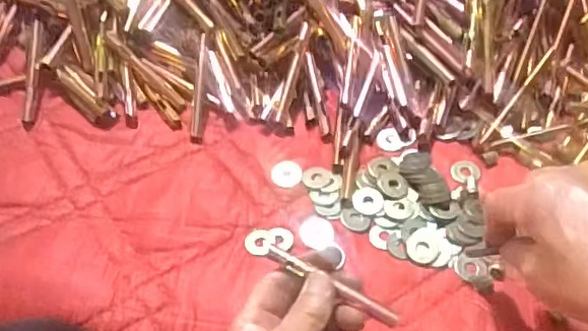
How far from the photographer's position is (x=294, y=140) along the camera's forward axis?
0.495 m

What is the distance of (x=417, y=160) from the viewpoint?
473 mm

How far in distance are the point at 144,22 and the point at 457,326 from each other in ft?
1.173

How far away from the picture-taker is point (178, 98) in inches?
20.40

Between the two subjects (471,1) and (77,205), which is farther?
(471,1)

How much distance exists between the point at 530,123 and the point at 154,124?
0.308m

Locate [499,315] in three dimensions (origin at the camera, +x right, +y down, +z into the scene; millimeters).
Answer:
(134, 98, 398)

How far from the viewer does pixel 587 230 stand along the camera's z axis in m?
0.281

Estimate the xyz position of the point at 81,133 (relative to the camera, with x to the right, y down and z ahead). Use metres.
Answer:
(-0.174, -0.026, 0.501)

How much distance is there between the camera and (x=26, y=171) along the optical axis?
47.6 cm

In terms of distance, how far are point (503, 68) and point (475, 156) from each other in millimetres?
86

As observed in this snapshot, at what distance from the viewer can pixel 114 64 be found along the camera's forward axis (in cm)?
52.0

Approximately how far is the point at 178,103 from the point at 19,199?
14.6cm

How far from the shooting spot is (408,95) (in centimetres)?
49.6

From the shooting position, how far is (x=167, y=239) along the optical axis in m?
0.442

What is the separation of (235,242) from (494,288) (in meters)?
0.181

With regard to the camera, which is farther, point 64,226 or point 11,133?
point 11,133

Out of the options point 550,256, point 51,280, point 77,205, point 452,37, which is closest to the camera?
point 550,256

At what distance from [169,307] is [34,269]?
0.100 m

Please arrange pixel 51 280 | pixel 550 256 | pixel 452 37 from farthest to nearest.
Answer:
pixel 452 37 > pixel 51 280 > pixel 550 256

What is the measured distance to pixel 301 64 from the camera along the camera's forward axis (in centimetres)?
51.2

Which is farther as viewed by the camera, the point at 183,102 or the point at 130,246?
the point at 183,102

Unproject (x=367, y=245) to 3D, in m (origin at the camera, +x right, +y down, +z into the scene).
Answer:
(0.052, 0.056, 0.433)
